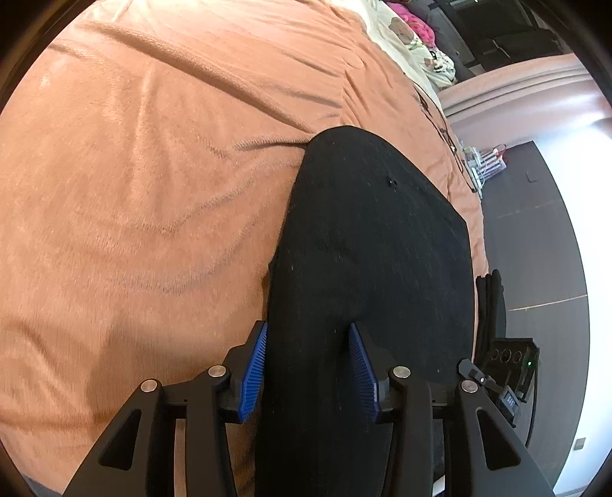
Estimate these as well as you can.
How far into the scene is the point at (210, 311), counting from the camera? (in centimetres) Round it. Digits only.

11

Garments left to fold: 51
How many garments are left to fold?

51 garments

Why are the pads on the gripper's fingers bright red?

The pads on the gripper's fingers are blue, not red.

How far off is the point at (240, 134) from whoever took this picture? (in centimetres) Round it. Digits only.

14

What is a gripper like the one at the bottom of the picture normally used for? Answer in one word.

Grasping

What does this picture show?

A black gripper with two fingers is positioned at a piece of black fabric lying on a soft peach-orange blanket, with a grey panel and other items in the background.

